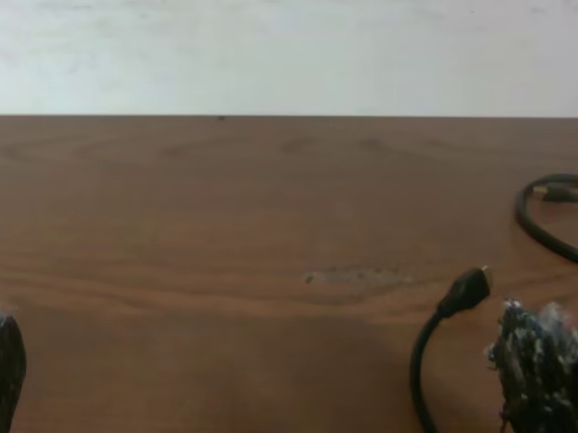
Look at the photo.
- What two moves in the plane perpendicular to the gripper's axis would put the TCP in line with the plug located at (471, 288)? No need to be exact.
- Move 6 inches right and 5 inches down.
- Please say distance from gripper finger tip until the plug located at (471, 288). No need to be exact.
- 11 inches in a straight line.
